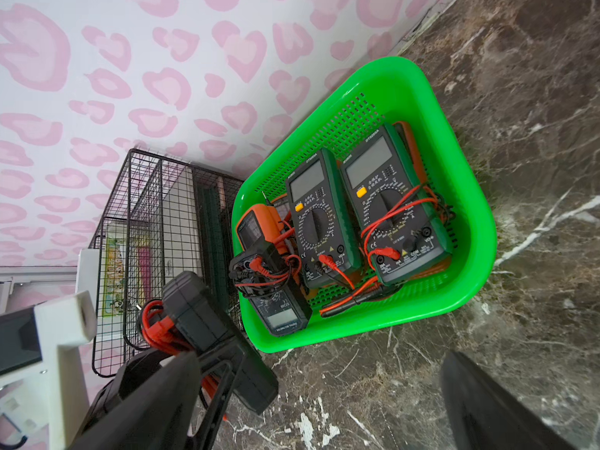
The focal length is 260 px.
* **remaining stroke from the jaw tips to the green basket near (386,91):** 288 millimeters.
* **left/right shift for the black multimeter near (322,221):** Right: 3 millimeters.
* **Vertical direction from the gripper axis to the green basket in wrist view:** Up.
* **the green basket lateral offset relative to the gripper:** Right: 81 millimeters.
* **remaining stroke from the jaw tips to the black multimeter near (322,221):** 232 millimeters.
